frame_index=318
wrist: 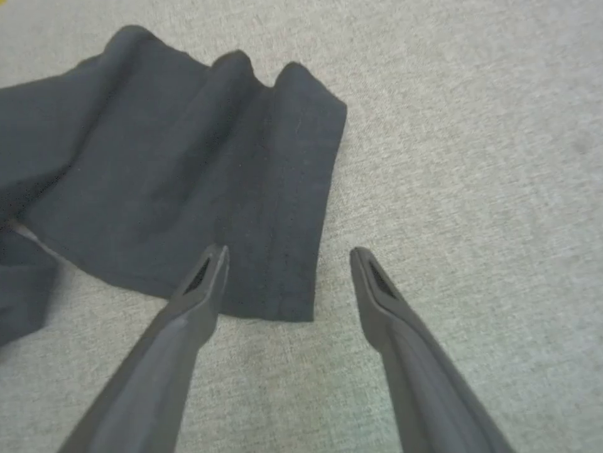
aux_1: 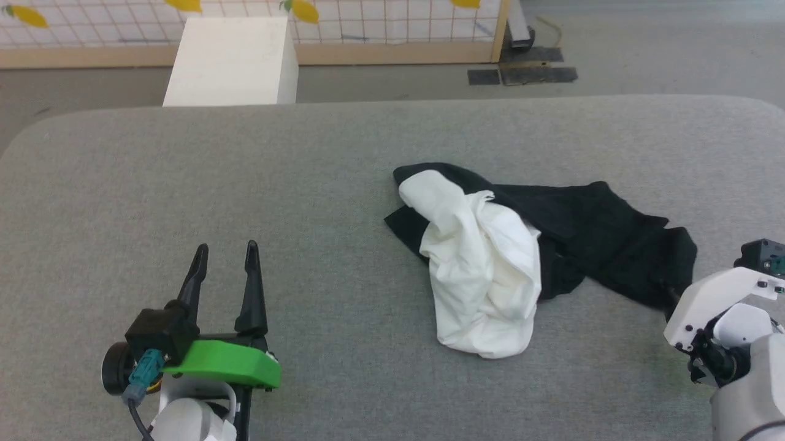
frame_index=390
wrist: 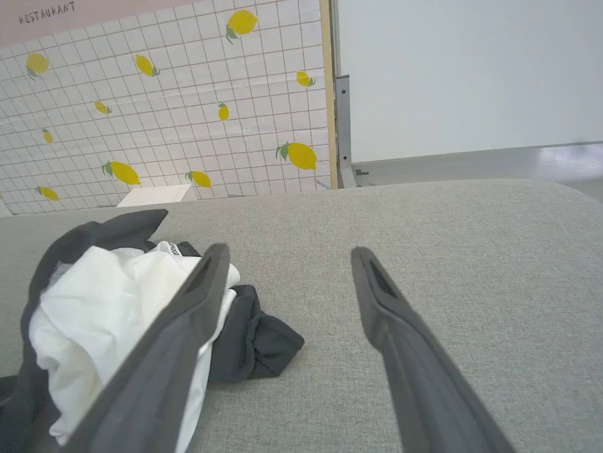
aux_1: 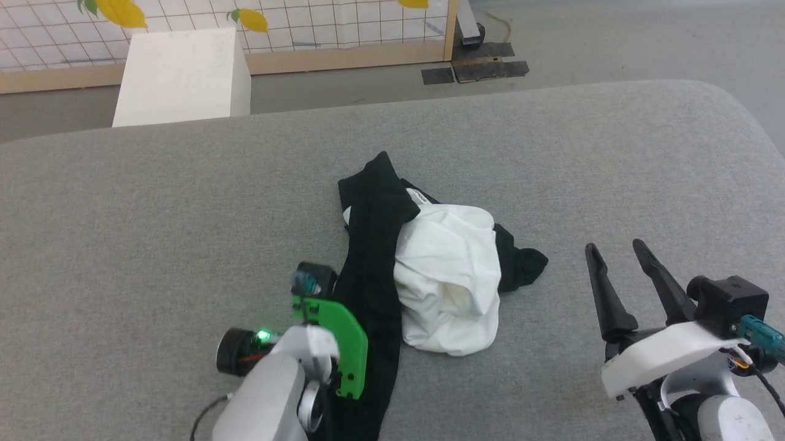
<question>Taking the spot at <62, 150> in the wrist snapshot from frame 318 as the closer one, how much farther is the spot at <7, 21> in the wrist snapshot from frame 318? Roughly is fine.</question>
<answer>0.05 m.</answer>
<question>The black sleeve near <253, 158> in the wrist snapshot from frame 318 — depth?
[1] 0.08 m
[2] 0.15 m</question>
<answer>[2] 0.15 m</answer>
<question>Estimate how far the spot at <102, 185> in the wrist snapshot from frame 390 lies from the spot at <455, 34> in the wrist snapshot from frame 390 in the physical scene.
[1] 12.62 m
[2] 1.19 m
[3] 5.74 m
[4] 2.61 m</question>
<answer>[2] 1.19 m</answer>
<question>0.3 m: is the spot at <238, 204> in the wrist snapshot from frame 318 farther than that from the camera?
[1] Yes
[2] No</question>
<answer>[2] No</answer>
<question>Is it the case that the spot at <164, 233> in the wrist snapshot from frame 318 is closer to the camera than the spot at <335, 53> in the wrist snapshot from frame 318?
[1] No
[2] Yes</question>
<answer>[2] Yes</answer>
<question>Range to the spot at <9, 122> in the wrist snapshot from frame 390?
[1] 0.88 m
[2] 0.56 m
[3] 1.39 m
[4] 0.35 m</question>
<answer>[1] 0.88 m</answer>
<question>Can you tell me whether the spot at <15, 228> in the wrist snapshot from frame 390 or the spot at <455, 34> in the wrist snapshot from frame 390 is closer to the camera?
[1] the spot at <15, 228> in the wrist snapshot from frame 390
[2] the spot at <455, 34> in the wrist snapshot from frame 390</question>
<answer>[1] the spot at <15, 228> in the wrist snapshot from frame 390</answer>
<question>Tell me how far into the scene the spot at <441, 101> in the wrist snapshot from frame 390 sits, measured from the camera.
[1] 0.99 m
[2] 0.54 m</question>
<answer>[1] 0.99 m</answer>
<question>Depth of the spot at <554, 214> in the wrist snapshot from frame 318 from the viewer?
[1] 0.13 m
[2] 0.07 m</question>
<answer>[1] 0.13 m</answer>
